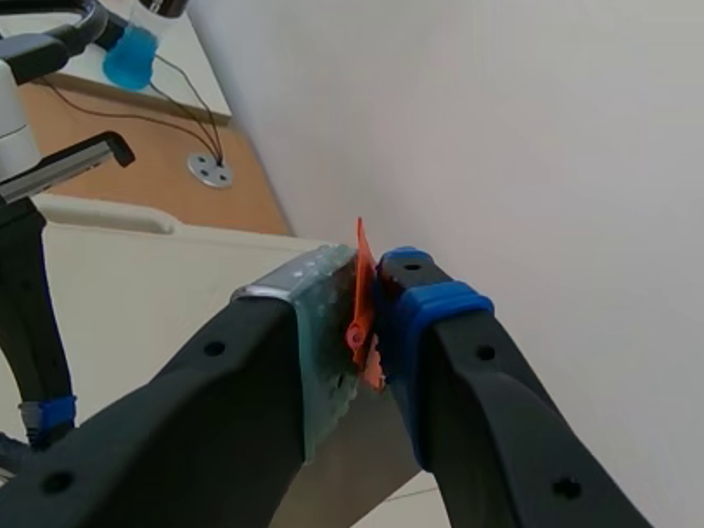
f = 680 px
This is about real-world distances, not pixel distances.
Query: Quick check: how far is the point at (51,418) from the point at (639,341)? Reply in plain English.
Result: Approximately 0.545 m.
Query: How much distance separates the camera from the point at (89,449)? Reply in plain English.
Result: The camera is 0.071 m from the point at (89,449).
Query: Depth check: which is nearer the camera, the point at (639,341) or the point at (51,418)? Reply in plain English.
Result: The point at (51,418), it seems.
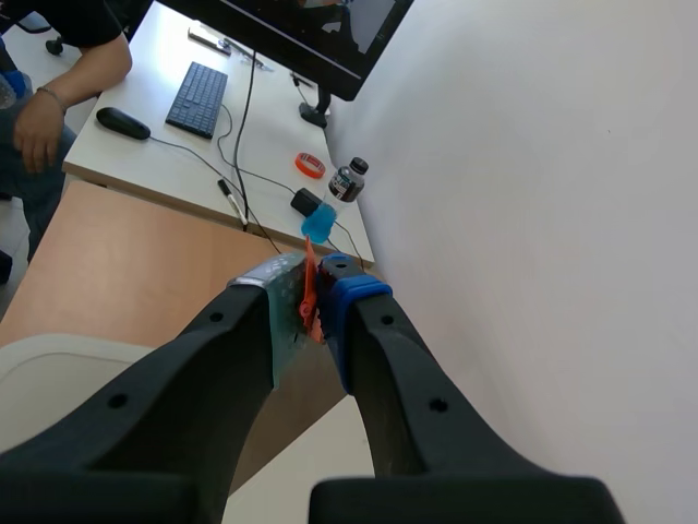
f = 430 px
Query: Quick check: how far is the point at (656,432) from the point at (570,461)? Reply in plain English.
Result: Approximately 0.122 m.
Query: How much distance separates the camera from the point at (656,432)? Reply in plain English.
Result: The camera is 0.513 m from the point at (656,432).
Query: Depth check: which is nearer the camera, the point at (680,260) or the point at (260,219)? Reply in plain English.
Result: The point at (680,260), it seems.
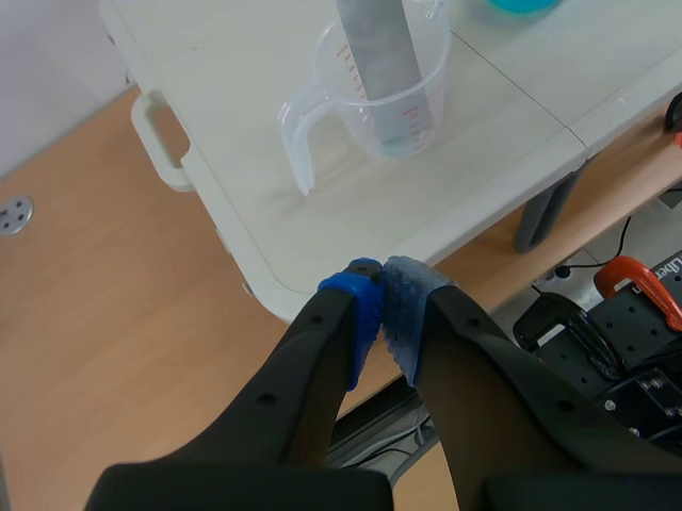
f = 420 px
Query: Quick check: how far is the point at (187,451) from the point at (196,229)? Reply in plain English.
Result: Approximately 0.601 m.
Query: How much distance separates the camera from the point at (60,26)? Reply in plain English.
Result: The camera is 0.644 m from the point at (60,26).
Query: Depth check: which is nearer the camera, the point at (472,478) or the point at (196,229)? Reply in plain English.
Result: The point at (472,478), it seems.
